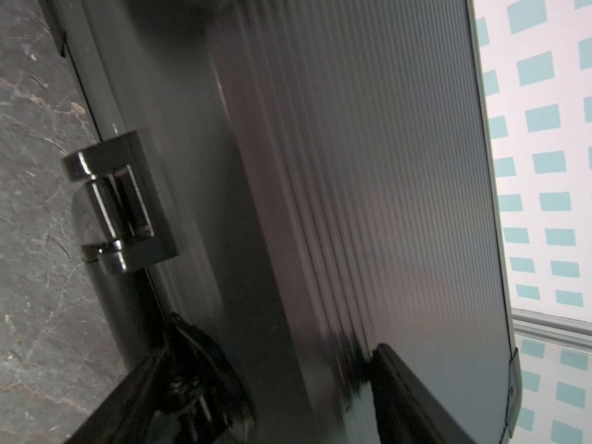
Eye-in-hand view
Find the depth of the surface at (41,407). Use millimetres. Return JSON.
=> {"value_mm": 111}
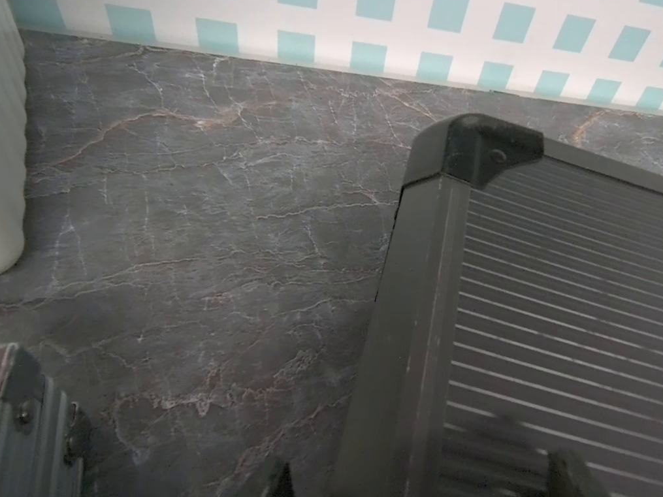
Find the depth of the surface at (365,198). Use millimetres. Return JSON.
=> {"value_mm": 270}
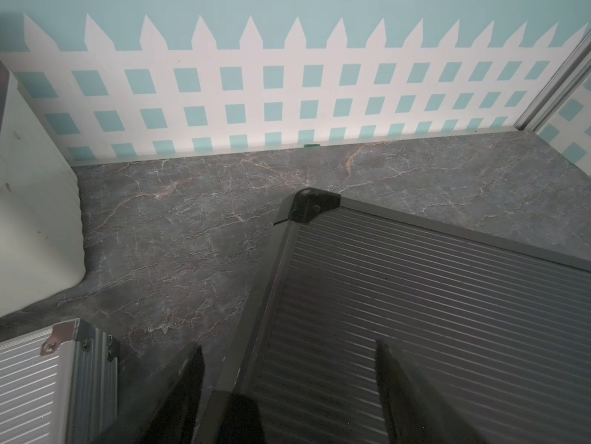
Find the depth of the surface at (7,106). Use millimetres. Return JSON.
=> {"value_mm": 199}
